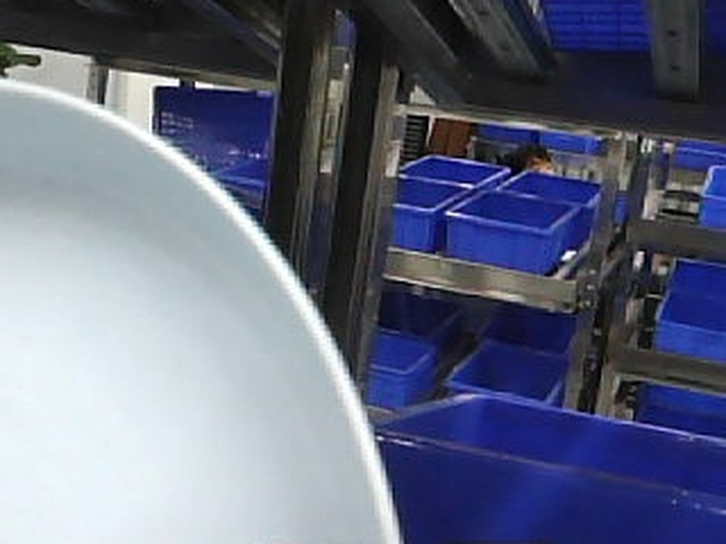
Operator: distance from the spot at pixel <39, 309> to the spot at pixel <613, 542>?
a: 8.0 in b: 13.4 in c: 22.4 in
Robot: c
Operator: Can you see whether the spot at pixel <327, 216> or the spot at pixel <255, 327> is farther from the camera?
a: the spot at pixel <327, 216> b: the spot at pixel <255, 327>
Robot: a
Operator: If I'm looking through this camera, how far away is the spot at pixel <443, 497>?
a: 28.1 in b: 43.5 in
Robot: a
